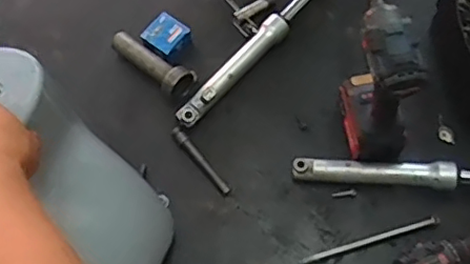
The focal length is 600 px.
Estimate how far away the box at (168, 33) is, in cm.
100.5
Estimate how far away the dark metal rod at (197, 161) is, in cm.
92.3
